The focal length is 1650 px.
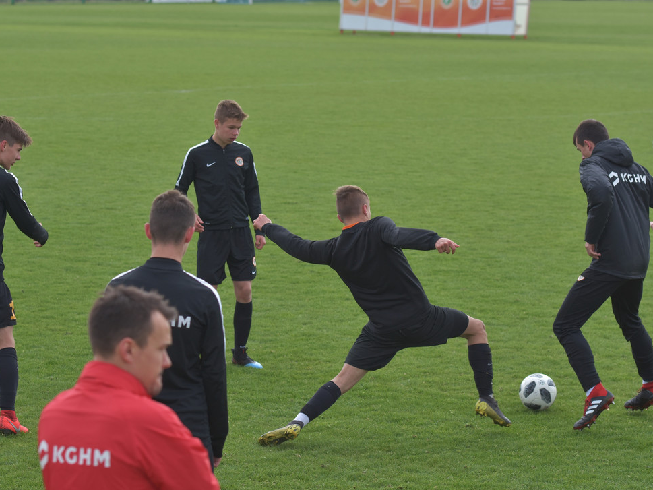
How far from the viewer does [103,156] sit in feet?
111

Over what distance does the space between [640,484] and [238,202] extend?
541 centimetres

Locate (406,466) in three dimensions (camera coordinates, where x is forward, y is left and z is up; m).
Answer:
(11.22, -0.54, -1.51)

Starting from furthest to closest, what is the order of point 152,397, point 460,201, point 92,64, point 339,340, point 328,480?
1. point 92,64
2. point 460,201
3. point 339,340
4. point 328,480
5. point 152,397

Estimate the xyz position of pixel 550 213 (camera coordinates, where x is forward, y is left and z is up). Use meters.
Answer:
(26.53, -3.59, 0.50)

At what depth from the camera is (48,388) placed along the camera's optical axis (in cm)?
1361

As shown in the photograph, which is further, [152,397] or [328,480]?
[328,480]

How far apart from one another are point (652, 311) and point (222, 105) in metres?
6.17

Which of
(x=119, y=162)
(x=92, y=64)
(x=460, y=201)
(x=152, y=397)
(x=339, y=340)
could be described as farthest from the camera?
(x=92, y=64)

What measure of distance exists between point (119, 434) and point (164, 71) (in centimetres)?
5558

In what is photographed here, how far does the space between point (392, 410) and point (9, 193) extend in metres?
3.63

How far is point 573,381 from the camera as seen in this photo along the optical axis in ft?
47.0

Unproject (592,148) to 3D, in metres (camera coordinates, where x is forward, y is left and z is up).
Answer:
(12.74, -2.05, 0.74)

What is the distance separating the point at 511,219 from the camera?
25883 millimetres

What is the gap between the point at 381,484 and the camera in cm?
1072

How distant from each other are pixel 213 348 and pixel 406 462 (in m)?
3.90

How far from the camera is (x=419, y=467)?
1120 centimetres

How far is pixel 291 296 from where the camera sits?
19.1 m

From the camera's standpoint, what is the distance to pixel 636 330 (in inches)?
511

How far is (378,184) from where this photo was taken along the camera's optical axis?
30.3 m

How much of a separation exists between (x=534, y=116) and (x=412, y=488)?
35786mm

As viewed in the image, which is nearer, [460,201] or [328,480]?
[328,480]

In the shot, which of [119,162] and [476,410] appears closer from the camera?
[476,410]
